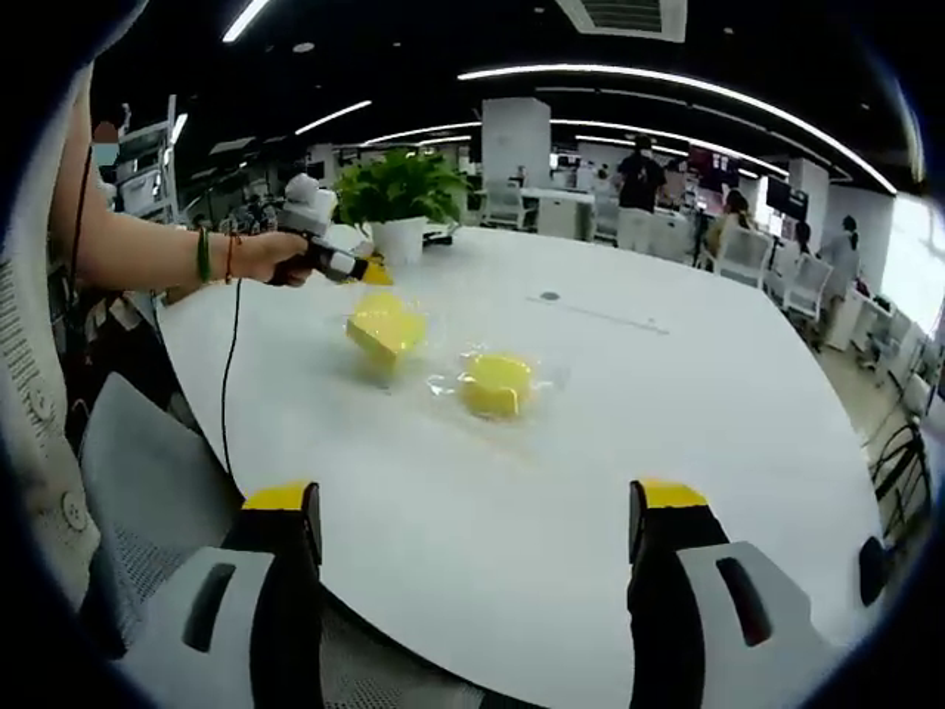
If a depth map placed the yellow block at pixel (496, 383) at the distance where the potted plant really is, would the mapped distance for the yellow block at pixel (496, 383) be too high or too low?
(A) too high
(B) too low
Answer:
(A) too high
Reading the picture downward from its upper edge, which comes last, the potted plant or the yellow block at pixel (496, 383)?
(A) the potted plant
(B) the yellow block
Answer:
(B) the yellow block
